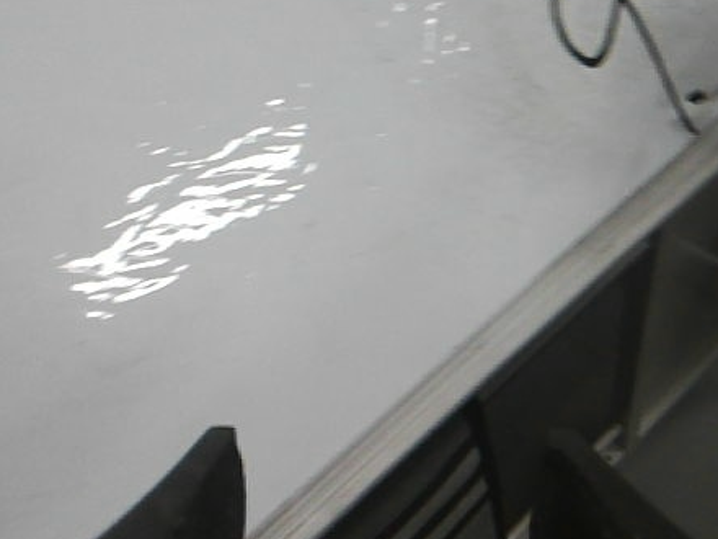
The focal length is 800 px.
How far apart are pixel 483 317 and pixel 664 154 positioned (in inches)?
4.68

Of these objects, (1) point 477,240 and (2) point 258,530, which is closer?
(2) point 258,530

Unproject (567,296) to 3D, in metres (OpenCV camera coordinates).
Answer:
(0.090, 0.012, 0.344)

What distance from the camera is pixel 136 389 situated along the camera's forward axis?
276 mm

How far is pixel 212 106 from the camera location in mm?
283

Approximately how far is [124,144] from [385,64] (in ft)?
0.338

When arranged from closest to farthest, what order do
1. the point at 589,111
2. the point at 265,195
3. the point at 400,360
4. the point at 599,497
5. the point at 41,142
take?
the point at 599,497
the point at 41,142
the point at 265,195
the point at 400,360
the point at 589,111

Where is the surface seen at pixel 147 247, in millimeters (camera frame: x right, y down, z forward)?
(-72, -8, 276)

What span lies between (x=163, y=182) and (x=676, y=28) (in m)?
0.242

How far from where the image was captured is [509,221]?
0.336 meters

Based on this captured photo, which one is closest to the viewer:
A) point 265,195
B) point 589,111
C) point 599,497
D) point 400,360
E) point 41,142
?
point 599,497

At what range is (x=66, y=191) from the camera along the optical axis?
264 mm

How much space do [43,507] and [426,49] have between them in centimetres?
21.3

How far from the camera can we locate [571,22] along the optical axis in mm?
341

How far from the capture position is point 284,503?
11.86 inches

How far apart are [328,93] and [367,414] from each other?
0.406ft

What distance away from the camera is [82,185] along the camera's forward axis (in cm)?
26.7

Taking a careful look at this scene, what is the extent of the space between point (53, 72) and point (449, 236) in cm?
15.6

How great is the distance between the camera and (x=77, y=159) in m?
0.266

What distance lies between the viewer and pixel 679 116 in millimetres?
367

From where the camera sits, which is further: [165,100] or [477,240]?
[477,240]

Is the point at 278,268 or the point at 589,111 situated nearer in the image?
the point at 278,268

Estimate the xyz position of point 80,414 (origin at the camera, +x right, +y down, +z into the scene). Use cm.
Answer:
(-9.1, 4.7, 26.8)
